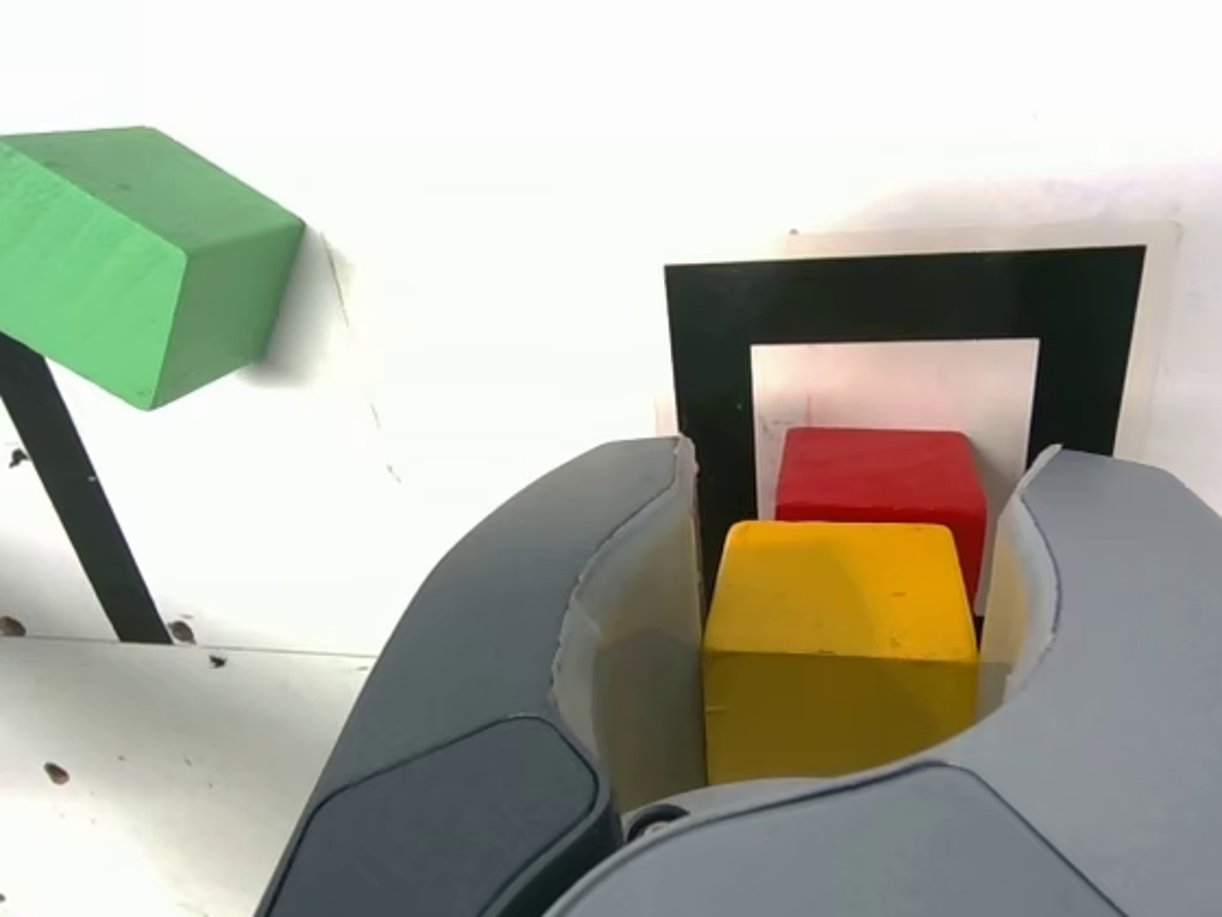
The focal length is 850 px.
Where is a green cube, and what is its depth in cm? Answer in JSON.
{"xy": [147, 262], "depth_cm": 16.1}
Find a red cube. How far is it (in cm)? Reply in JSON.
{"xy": [839, 473], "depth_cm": 17.2}
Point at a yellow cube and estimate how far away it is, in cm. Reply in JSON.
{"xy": [874, 663], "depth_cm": 12.0}
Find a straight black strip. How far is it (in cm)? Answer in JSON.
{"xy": [31, 393], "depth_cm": 23.0}
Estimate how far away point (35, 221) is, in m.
0.161
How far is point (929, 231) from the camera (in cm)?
17.3
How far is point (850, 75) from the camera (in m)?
0.162
